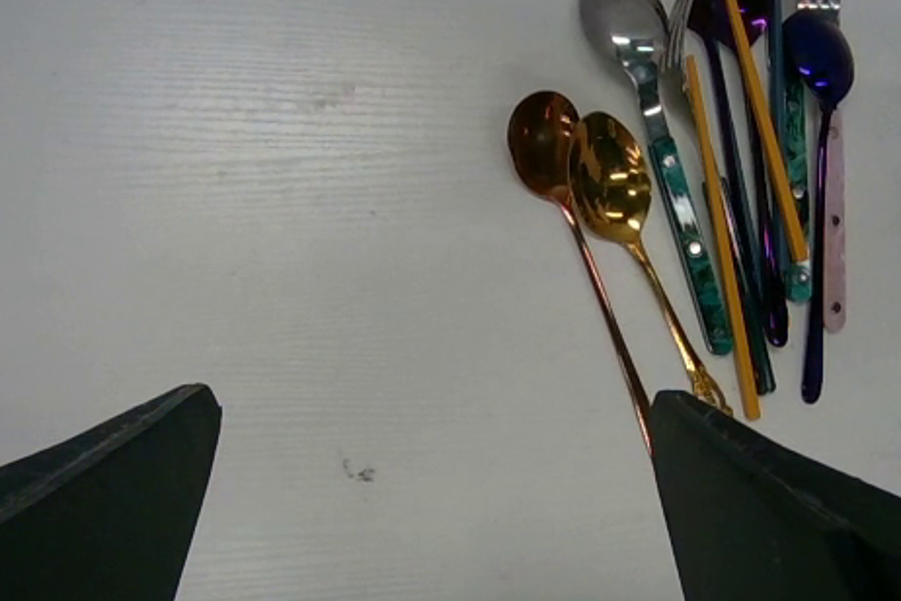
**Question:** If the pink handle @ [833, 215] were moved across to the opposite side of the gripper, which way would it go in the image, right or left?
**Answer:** left

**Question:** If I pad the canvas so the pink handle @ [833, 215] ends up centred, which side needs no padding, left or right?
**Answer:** left

